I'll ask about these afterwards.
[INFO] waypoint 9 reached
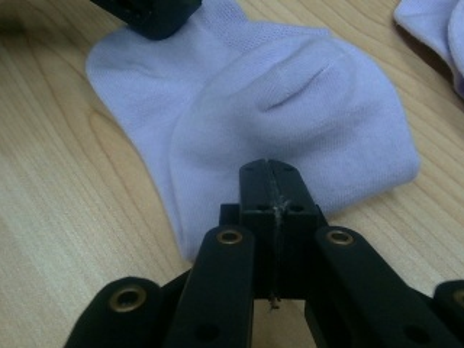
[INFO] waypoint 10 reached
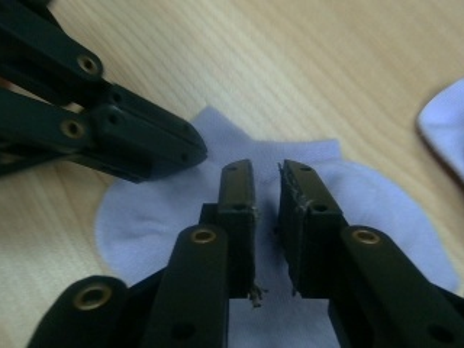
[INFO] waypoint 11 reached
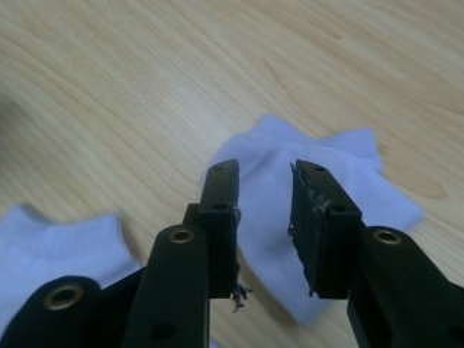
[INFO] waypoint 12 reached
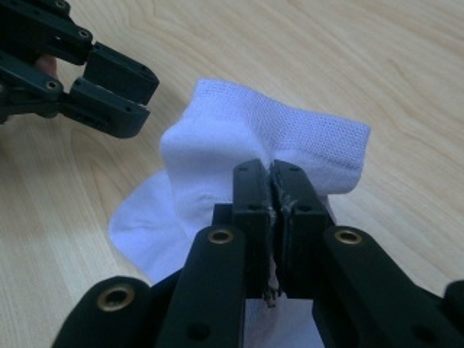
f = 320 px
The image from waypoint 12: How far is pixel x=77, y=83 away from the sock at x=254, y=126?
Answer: Pixel x=77, y=83 and the sock at x=254, y=126 are 0.095 m apart.
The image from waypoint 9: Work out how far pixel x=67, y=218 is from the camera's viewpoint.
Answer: The distance between the lens and pixel x=67, y=218 is 0.110 m.
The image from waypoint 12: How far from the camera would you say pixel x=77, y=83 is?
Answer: From where the picture was taken, pixel x=77, y=83 is about 0.158 m away.
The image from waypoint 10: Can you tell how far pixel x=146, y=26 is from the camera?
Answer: From the lens, pixel x=146, y=26 is about 0.152 m away.
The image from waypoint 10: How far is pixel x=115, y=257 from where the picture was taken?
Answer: The camera sees pixel x=115, y=257 at a depth of 0.096 m.
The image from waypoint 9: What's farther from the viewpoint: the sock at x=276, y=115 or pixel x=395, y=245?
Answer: As for the sock at x=276, y=115 and pixel x=395, y=245, the farther away is pixel x=395, y=245.
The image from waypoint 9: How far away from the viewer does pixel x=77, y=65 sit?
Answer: Looking through the camera, pixel x=77, y=65 is about 0.134 m away.
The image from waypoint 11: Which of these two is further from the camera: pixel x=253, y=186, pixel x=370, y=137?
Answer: As for pixel x=253, y=186 and pixel x=370, y=137, the farther away is pixel x=370, y=137.
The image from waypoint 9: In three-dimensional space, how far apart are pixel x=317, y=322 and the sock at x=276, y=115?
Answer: The 3D distance between pixel x=317, y=322 and the sock at x=276, y=115 comes to 0.054 m.
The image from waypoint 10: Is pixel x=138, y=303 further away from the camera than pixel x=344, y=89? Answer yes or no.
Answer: No
